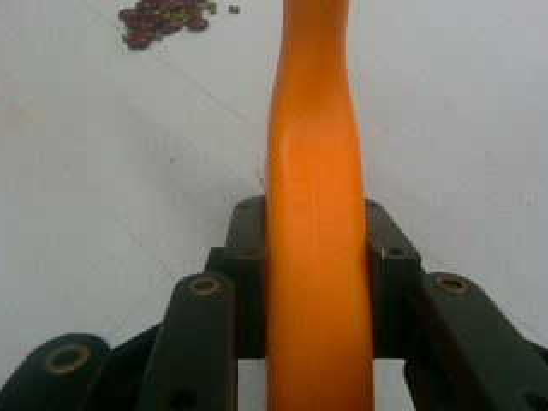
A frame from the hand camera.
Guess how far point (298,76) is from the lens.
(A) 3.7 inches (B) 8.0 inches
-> (A)
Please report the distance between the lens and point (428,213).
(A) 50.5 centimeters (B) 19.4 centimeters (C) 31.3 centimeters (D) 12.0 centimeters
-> (B)
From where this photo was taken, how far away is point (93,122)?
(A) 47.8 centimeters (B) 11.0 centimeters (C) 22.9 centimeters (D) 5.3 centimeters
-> (C)
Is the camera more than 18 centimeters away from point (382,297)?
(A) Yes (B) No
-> (B)
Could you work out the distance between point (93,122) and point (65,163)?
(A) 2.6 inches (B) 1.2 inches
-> (B)
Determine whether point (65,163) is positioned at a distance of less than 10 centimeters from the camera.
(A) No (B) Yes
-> (A)
